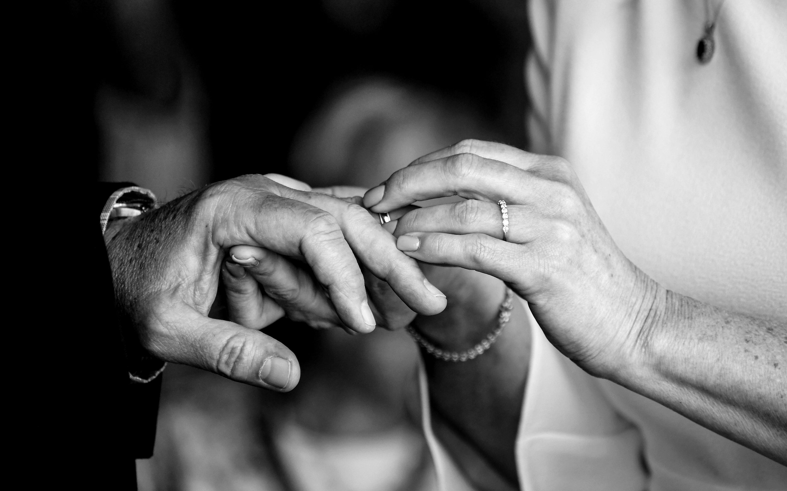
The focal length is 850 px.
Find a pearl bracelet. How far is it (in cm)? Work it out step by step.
Position in the image: (477, 347)
Opposite edges: (430, 354), (510, 317)
Span in pixels = √((510 - 430)² + (354 - 317)²) = 88 px
Actual span ≈ 5.2 cm
Distance from the camera = focal length × actual span / span in pixels = 850 × 5.2 / 88 = 50.2 cm
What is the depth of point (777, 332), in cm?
37.7
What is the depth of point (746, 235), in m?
0.43
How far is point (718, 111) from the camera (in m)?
0.46
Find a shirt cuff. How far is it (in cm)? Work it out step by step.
Position in the image: (129, 209)
Opposite edges: (124, 187), (146, 382)
Span in pixels = √((146 - 124)² + (382 - 187)²) = 196 px
Actual span ≈ 10.4 cm
Distance from the camera = focal length × actual span / span in pixels = 850 × 10.4 / 196 = 45.1 cm
